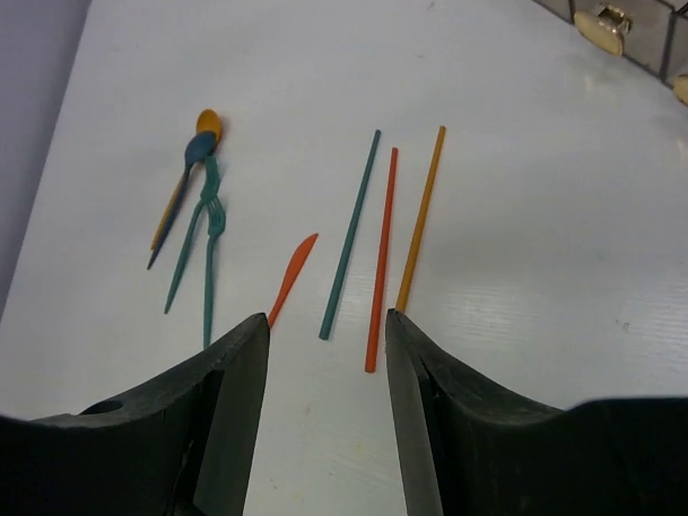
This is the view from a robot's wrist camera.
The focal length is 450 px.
Input: Determine the distance from the spot at (233,382) to the orange knife at (293,278). Measure in meters.
Output: 0.308 metres or so.
Input: Let me know the depth of the orange knife at (293,278). Measure in meters.
Output: It's about 0.407 metres away.
Input: Estimate the extra distance from the camera to the spot at (167,208) compared with the spot at (312,505). Measure in meters.
Output: By about 0.168 metres.
Input: Which of the spot at (560,208) and the spot at (112,128) is at the greater distance from the camera?
Output: My answer is the spot at (112,128).
Input: Taking 0.58 metres as the threshold, is the spot at (390,204) beyond it from the camera?
Output: no
Input: Which is farther away in this picture, the spot at (233,382) or the spot at (672,346)?
Output: The farther one is the spot at (672,346).
Input: What distance separates the spot at (672,346) from the spot at (390,204)? Measure in meters.
Output: 0.213 metres or so.
